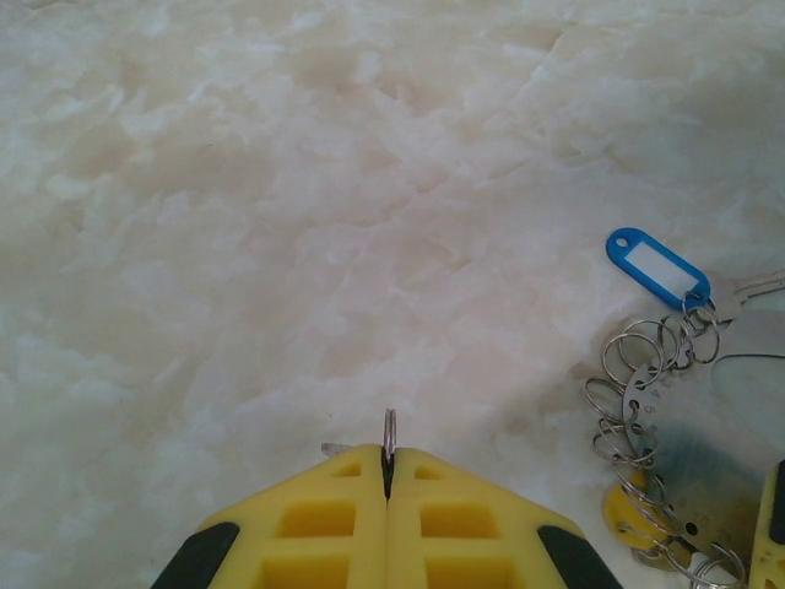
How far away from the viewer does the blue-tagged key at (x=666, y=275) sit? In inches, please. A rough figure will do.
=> Approximately 9 in.
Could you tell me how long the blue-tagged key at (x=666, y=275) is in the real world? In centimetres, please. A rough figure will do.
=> Approximately 5 cm.
